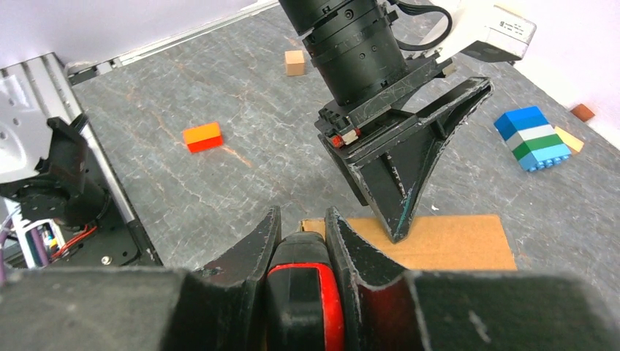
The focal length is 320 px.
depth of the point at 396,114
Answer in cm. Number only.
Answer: 21.0
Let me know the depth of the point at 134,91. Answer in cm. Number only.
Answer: 51.8
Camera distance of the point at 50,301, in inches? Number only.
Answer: 1.3
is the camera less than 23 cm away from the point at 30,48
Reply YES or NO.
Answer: NO
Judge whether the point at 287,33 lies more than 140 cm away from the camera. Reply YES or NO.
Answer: NO
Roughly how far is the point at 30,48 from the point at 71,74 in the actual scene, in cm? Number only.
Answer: 6.5
